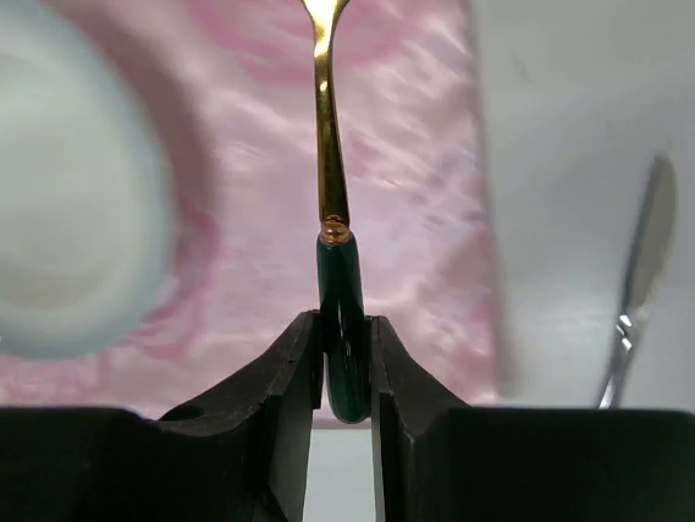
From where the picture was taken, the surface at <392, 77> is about 0.241 meters away.
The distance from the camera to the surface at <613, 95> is 0.228 meters.
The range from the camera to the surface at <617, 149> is 0.234 meters.
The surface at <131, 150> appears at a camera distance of 0.248 meters.
